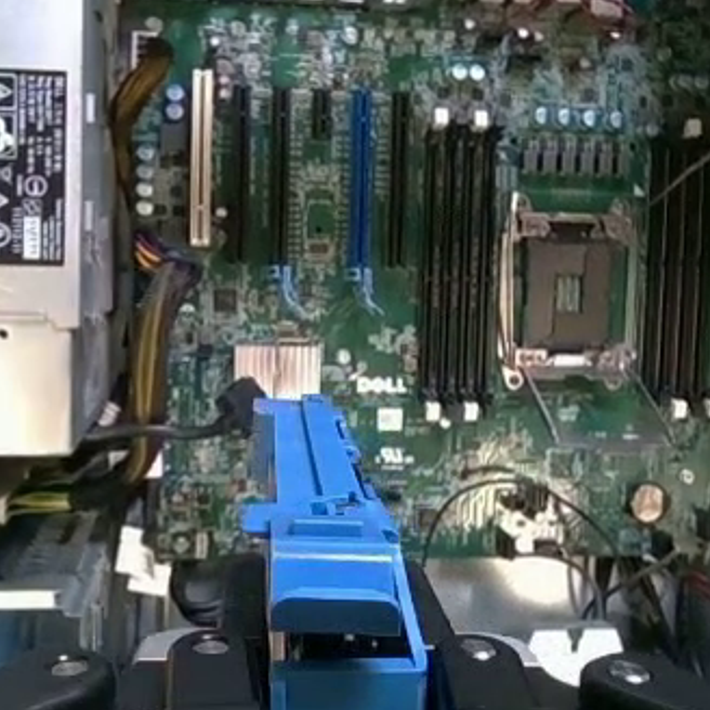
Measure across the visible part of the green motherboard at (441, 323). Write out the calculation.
Real span ≈ 28.9 cm
Edge pixels: (430, 12), (450, 555)
Apparent span = √((450 - 430)² + (555 - 12)²) = 543 px
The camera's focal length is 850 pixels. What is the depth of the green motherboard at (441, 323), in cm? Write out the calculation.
Distance = focal length × real span / apparent span = 850 × 28.9 / 543 = 45.2 cm
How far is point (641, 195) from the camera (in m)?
0.458
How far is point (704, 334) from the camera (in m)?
0.463
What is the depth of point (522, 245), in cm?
45.3
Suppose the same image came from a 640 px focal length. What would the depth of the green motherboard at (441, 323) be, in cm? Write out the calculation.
Distance = focal length × real span / apparent span = 640 × 28.9 / 543 = 34.1 cm
